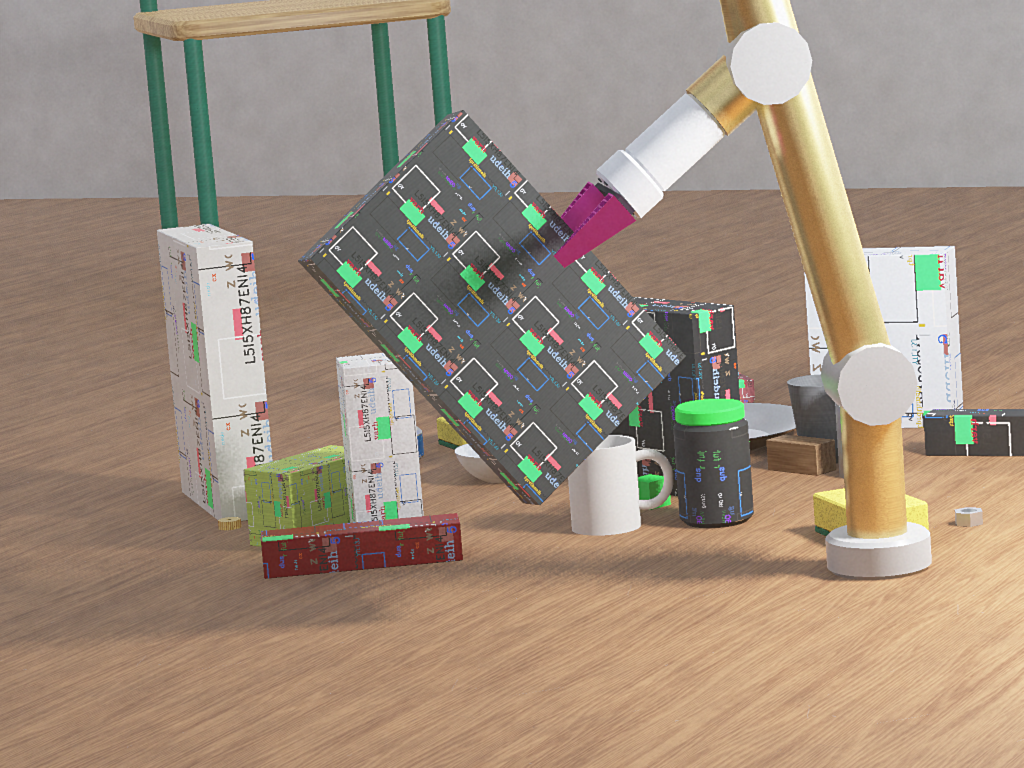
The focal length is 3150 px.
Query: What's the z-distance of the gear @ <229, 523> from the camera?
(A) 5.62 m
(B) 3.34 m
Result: B
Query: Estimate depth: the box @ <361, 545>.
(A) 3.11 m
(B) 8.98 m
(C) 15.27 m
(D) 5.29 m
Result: A
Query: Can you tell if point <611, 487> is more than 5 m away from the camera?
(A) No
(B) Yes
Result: A
